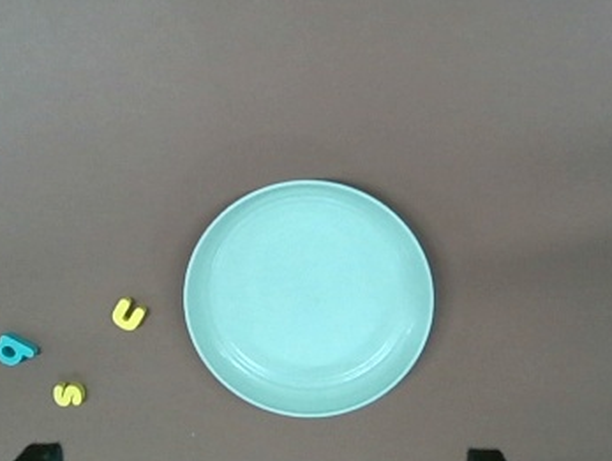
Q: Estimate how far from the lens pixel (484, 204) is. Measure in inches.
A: 21.2in.
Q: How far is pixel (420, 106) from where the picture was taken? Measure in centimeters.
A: 52.4cm.
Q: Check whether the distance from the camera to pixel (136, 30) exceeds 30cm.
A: Yes.
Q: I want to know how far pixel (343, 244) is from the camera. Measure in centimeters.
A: 55.2cm.
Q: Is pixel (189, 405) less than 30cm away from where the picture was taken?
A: No.
